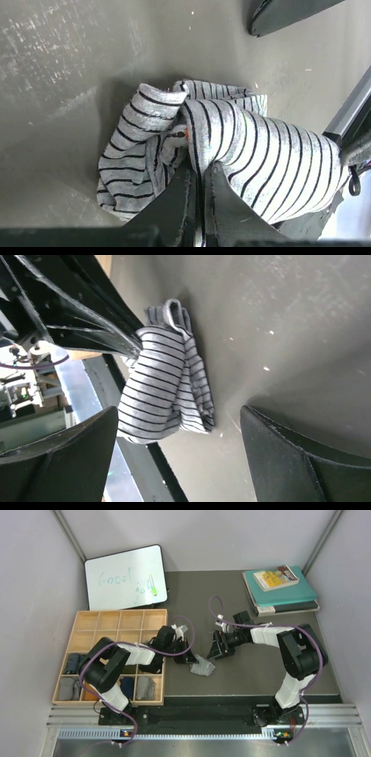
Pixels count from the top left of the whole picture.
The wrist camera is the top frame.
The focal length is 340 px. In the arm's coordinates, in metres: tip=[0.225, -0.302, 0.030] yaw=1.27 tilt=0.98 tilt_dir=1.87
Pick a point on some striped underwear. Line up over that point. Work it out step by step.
Striped underwear: pixel (265, 159)
Where the gripper would land: (166, 154)
Gap right in the picture ≈ 0.017 m
Gap up in the picture ≈ 0.005 m
Picture right, in the arm's axes = (cos(yaw), sin(yaw)) = (cos(1.27), sin(1.27)) = (0.296, 0.955)
Picture up, in the arm's axes = (-sin(yaw), cos(yaw)) = (-0.955, 0.296)
Move = gap right * picture right + gap up * picture up = 0.017 * (0.296, 0.955) + 0.005 * (-0.955, 0.296) = (0.000, 0.018) m
New position = tip + move = (0.225, -0.302) + (0.000, 0.018) = (0.225, -0.284) m
Distance to move = sqrt(0.000^2 + 0.018^2) = 0.018 m
Lined up before moving (within 0.02 m)? 0.018 < 0.02, so yes
